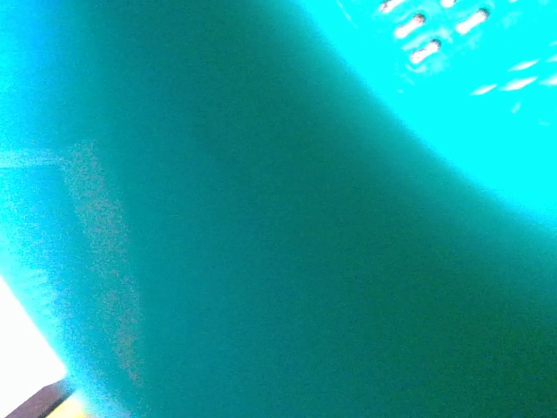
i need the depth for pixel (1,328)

0.139 m

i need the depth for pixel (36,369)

0.138 m

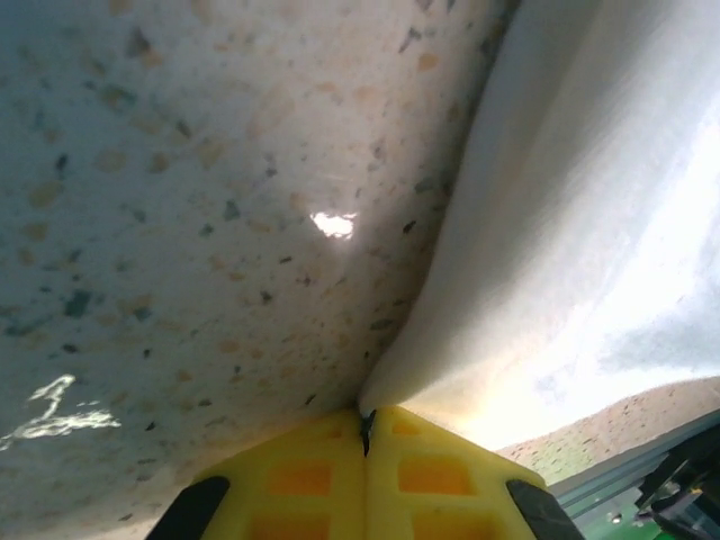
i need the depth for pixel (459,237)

0.072 m

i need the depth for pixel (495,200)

0.068 m

